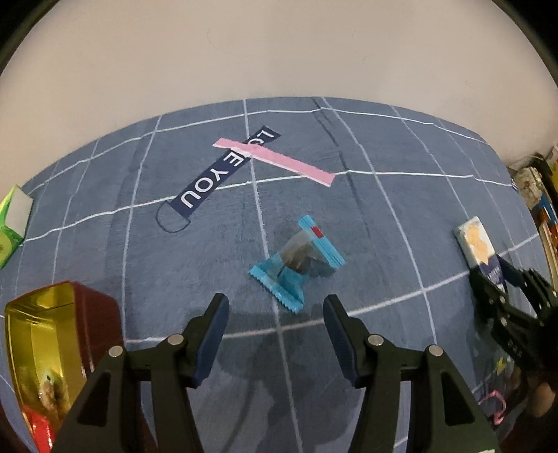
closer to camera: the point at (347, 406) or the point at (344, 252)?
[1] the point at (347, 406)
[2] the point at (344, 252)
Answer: 1
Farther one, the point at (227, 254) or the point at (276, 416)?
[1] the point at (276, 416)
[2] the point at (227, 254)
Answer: 2
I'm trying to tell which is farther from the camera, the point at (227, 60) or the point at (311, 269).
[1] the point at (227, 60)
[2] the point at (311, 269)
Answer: 1
